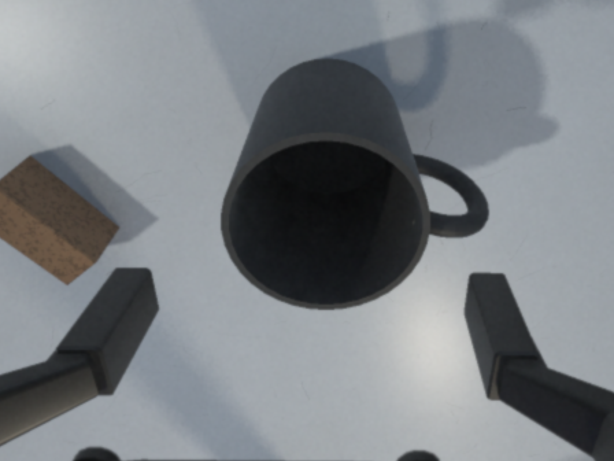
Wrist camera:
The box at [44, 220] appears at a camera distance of 10.9 inches.
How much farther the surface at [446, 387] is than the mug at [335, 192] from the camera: 3.6 inches.
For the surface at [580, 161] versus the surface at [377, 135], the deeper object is the surface at [580, 161].
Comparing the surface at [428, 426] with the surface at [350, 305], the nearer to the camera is the surface at [350, 305].
